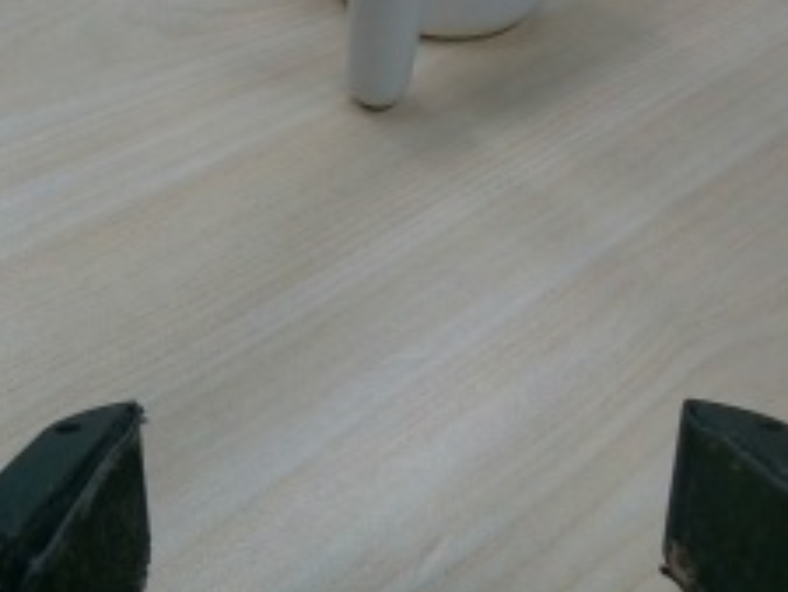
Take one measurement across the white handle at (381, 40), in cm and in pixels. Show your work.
Actual size ~ 1.6 cm
Edge pixels: (351, 40), (415, 40)
Size in pixels = 415 - 351 = 64 px
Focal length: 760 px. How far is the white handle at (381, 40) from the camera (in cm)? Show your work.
Distance = focal length * actual size / size in pixels = 760 * 1.6 / 64 = 19.0 cm
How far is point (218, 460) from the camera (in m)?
0.148
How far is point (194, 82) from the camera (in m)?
0.211
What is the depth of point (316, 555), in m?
0.139
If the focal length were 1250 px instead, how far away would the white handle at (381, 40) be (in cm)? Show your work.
Distance = focal length * actual size / size in pixels = 1250 * 1.6 / 64 = 31.2 cm
